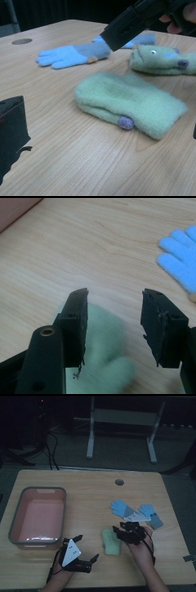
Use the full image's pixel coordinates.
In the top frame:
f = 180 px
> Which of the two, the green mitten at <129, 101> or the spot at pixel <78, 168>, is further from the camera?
The green mitten at <129, 101>, it's more distant.
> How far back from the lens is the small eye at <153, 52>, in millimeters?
287 millimeters or so.
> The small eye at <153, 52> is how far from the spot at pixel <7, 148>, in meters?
It's about 0.266 meters.
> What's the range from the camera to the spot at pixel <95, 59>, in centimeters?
It's roughly 31.2 centimeters from the lens.
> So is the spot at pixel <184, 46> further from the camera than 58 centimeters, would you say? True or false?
false
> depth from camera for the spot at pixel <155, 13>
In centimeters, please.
That's 15.3 centimeters.
